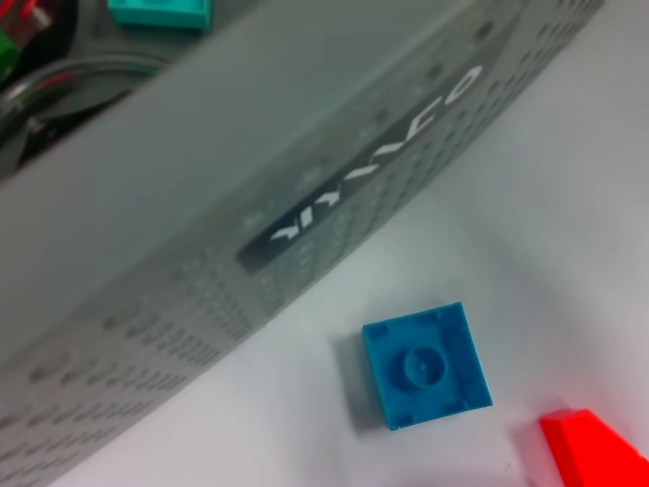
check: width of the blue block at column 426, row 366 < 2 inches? Yes
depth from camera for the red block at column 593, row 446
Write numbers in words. Seven inches
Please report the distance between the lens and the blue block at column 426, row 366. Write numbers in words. Seven inches
